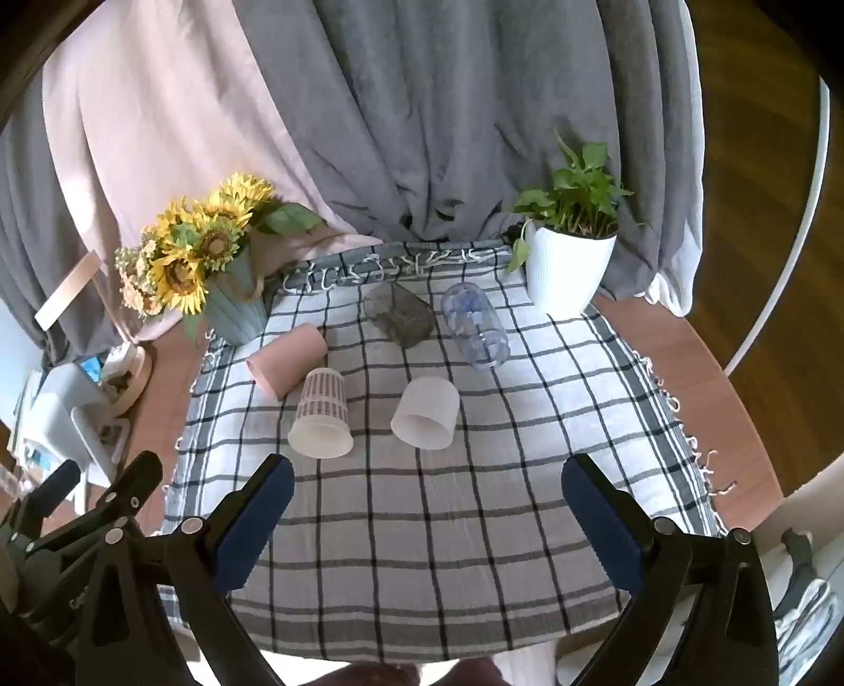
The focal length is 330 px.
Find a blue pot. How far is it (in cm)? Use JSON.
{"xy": [236, 310], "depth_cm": 46.5}
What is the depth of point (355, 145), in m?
0.407
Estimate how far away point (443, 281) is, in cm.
58.0
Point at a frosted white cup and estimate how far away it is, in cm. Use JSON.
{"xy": [426, 415], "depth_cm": 32.6}
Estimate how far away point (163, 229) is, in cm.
33.0
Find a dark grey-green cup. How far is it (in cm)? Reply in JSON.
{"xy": [400, 313], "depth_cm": 46.7}
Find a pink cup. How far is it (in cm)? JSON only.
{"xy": [287, 359], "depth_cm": 41.6}
